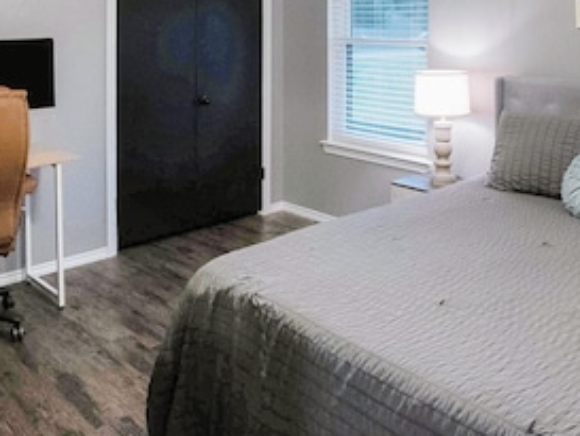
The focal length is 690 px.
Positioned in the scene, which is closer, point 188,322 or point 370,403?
point 370,403

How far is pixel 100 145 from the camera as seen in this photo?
4275 millimetres

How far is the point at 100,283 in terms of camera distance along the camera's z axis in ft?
13.3

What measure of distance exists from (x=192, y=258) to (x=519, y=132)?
2175mm

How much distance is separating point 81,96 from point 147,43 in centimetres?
57

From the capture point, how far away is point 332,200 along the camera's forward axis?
505cm

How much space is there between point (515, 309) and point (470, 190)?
1478 millimetres

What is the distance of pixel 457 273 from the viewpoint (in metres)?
2.24

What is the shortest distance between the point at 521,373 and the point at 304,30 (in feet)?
12.4

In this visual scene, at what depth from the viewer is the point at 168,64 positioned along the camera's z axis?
4.50 m

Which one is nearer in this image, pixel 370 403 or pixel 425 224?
pixel 370 403

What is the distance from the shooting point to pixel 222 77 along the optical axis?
15.8ft

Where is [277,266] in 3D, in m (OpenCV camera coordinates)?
(-0.04, 0.15, 2.27)

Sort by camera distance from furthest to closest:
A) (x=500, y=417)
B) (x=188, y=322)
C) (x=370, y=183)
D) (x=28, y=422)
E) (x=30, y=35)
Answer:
(x=370, y=183) → (x=30, y=35) → (x=28, y=422) → (x=188, y=322) → (x=500, y=417)

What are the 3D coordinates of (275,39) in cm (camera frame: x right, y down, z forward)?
(-11, -136, 508)

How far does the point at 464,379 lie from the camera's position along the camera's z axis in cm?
160

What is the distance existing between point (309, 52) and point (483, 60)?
1488 millimetres

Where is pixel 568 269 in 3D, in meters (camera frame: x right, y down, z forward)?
(0.93, 0.16, 2.29)

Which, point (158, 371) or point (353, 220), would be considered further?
point (353, 220)

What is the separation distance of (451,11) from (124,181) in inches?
91.0

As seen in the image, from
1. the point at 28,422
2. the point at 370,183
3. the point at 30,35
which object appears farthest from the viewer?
the point at 370,183

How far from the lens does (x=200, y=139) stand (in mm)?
4798

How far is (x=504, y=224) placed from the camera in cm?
277
